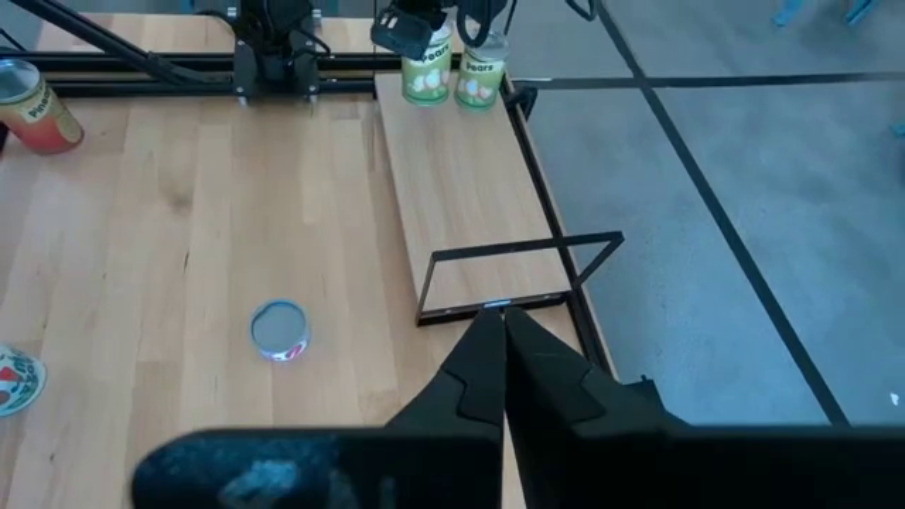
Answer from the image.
8.4 cm of clearance, enough for the green-labelled can located at column 482, row 69? Write 1 for yes and 0 for no.
Answer:
1
What is the longest measurement of the green-labelled can located at column 482, row 69? Answer in a sentence.
Answer:
I'd guess 11.3 cm.
